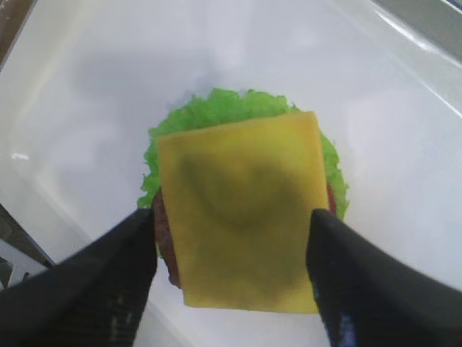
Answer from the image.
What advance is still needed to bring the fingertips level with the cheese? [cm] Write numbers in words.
four centimetres

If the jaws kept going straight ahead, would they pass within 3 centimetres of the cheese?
yes

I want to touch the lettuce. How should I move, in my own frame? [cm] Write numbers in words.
right zero centimetres, up three centimetres, forward nine centimetres

